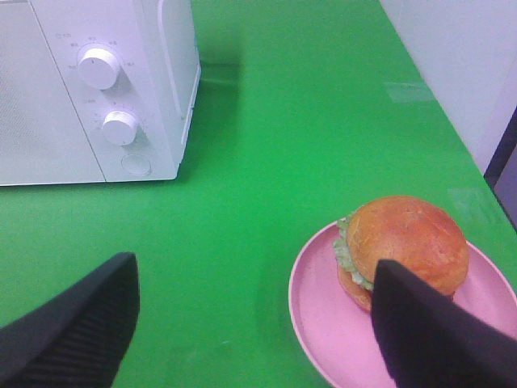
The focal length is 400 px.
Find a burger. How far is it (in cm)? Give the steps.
Location: (404, 246)
Opposite edges: (336, 261), (465, 238)
Size in the image = √((465 - 336)² + (261 - 238)²) = 131 px
Physical size ≈ 10.9 cm
Distance from the camera = focal length × physical size / size in the image = 400 × 10.9 / 131 = 33.3 cm
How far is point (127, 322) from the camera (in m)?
0.11
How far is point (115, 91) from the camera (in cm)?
42.8
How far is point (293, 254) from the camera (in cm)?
44.4
